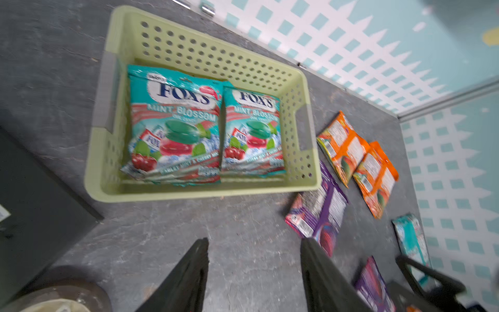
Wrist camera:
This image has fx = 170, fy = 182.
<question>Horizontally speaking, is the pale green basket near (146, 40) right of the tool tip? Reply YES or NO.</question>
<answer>NO</answer>
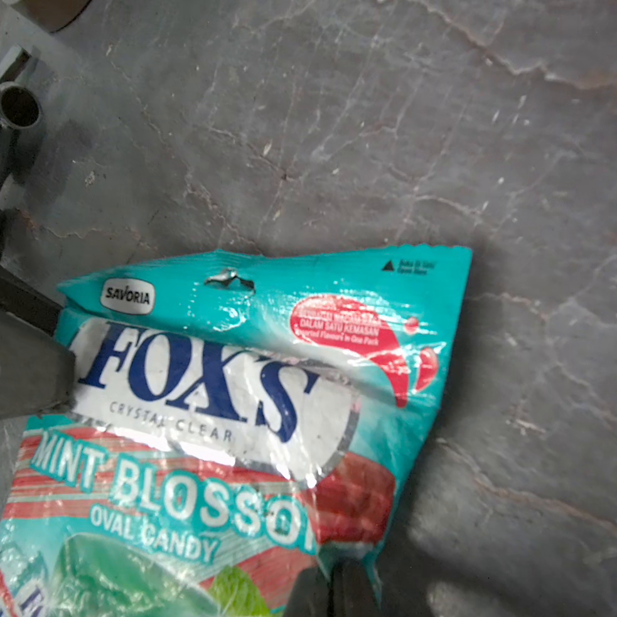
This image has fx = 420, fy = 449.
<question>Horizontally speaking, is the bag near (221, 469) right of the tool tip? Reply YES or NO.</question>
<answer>NO</answer>
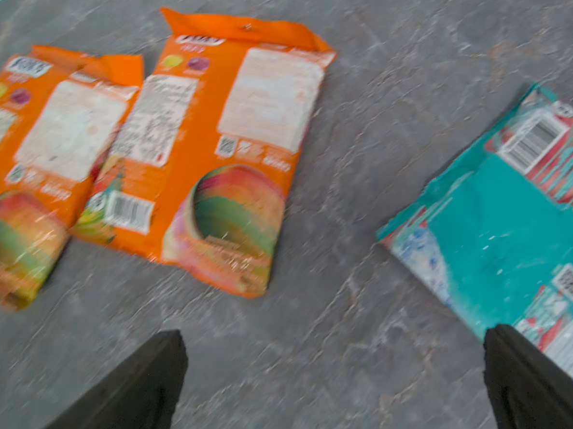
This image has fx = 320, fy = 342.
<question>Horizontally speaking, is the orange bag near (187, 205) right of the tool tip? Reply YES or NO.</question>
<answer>NO</answer>
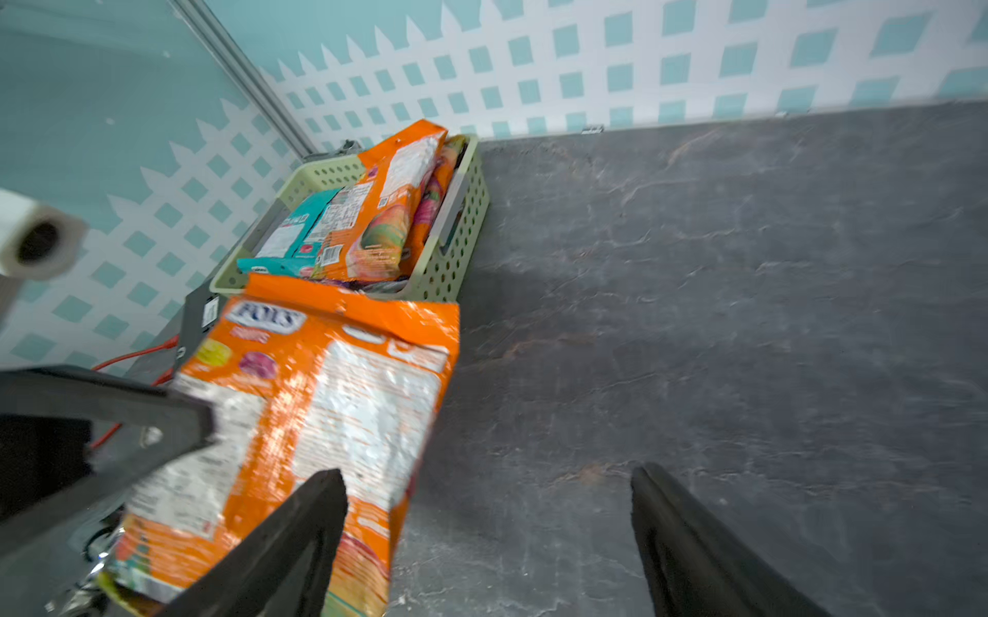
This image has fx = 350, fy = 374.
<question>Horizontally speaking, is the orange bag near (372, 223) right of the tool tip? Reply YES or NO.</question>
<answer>NO</answer>
